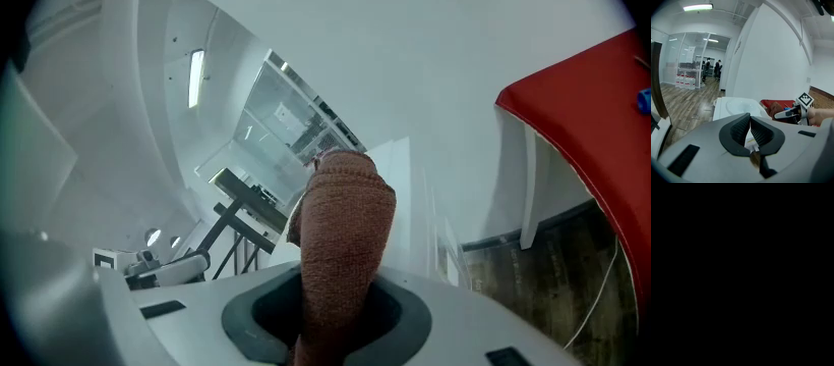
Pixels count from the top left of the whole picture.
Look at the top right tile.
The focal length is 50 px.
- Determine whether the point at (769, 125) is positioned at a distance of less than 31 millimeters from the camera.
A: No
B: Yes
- A
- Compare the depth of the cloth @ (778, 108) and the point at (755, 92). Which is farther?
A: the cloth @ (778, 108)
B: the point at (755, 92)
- B
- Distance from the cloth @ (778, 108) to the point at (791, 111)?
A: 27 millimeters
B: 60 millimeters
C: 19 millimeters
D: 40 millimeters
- B
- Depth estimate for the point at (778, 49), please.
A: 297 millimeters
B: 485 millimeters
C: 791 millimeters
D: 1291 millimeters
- B
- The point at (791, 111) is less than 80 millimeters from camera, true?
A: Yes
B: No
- B
